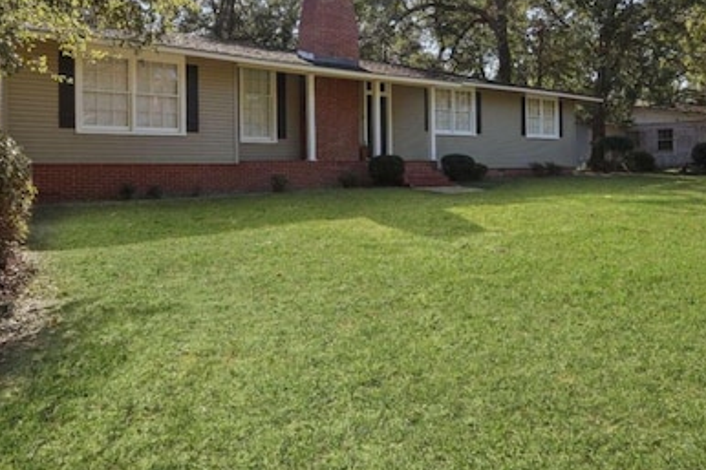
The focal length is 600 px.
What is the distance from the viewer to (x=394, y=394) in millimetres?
3233

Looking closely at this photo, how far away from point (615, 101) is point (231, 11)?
61.7ft

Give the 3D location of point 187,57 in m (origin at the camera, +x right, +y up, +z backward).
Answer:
(-3.34, 3.59, -11.71)

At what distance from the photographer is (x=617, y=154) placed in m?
24.4

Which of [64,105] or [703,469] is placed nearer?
[703,469]

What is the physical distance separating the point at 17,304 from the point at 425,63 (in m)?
27.9

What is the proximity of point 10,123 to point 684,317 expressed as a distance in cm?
1017

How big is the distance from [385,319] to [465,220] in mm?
4468

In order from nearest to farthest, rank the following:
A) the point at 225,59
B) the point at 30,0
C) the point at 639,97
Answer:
the point at 30,0 < the point at 225,59 < the point at 639,97

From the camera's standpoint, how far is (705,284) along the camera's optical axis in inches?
204

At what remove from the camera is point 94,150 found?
35.5 feet

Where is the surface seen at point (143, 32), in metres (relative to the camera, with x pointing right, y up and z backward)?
(-2.34, 2.27, -6.45)

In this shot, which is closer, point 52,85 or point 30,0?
point 30,0

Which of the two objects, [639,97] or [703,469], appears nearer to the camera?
[703,469]

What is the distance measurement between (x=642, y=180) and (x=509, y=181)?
4328 millimetres

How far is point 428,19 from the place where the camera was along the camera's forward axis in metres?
26.1

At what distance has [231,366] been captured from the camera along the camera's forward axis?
11.7 feet

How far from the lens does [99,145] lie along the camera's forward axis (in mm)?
10889

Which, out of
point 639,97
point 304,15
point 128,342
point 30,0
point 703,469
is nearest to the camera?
point 703,469

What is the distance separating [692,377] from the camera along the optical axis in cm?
344

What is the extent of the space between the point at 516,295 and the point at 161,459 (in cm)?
313

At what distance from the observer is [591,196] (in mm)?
12069

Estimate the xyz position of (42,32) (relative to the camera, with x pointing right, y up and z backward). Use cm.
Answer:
(-434, 284, -804)
